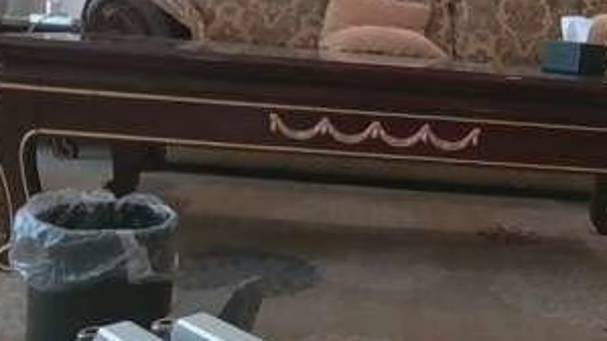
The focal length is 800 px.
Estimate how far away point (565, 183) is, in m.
3.02
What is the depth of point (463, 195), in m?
2.97
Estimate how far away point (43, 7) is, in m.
3.77
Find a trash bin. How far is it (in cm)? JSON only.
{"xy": [92, 256], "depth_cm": 115.5}
